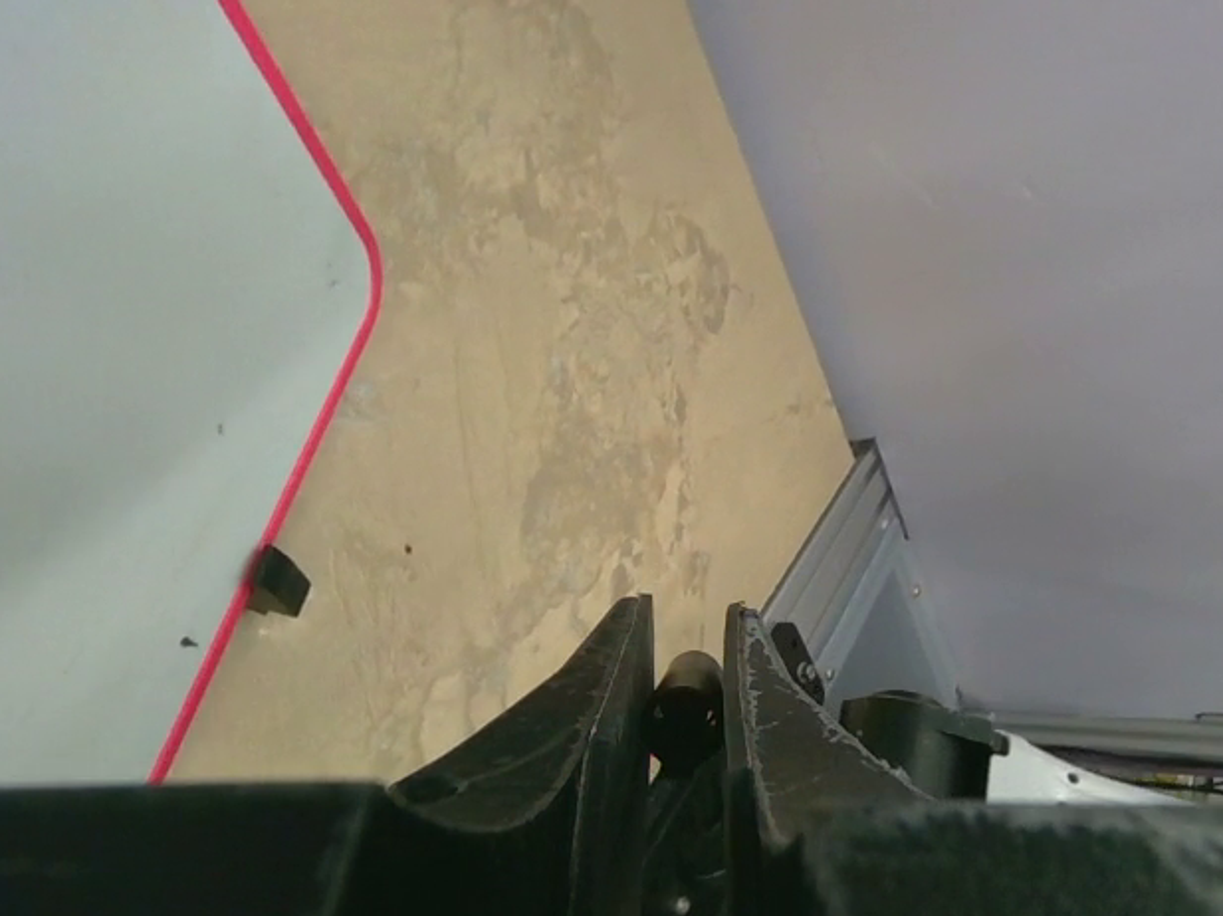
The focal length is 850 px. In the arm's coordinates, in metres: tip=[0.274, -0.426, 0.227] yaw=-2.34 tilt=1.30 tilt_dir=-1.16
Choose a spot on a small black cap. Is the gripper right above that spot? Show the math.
Small black cap: at (280, 583)
Spot straight below the gripper: (212, 653)
Error right in the picture ≈ 0.017 m
Error up in the picture ≈ 0.022 m
Picture right, in the arm's axes = (cos(yaw), sin(yaw)) = (cos(-2.34), sin(-2.34)) = (-0.696, -0.718)
Picture up, in the arm's axes = (-sin(yaw), cos(yaw)) = (0.718, -0.696)
Move = error right × picture right + error up × picture up = 0.017 × (-0.696, -0.718) + 0.022 × (0.718, -0.696) = (0.004, -0.028) m
Goal = tip + move = (0.274, -0.426) + (0.004, -0.028) = (0.278, -0.454) m
Length of the move = √(0.004² + (-0.028)²) = 0.028 m
Lined up (within 0.02 m)? 0.028 ≥ 0.02, so no
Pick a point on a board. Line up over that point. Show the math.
Board: at (60, 377)
Spot straight below the gripper: (212, 653)
Error right in the picture ≈ -0.062 m
Error up in the picture ≈ 0.055 m
Picture right, in the arm's axes = (cos(yaw), sin(yaw)) = (cos(-2.34), sin(-2.34)) = (-0.696, -0.718)
Picture up, in the arm's axes = (-sin(yaw), cos(yaw)) = (0.718, -0.696)
Move = error right × picture right + error up × picture up = -0.062 × (-0.696, -0.718) + 0.055 × (0.718, -0.696) = (0.083, 0.006) m
Goal = tip + move = (0.274, -0.426) + (0.083, 0.006) = (0.357, -0.420) m
Length of the move = √(0.083² + 0.006²) = 0.083 m
Lined up to begin with (within 0.02 m)? 0.083 ≥ 0.02, so no
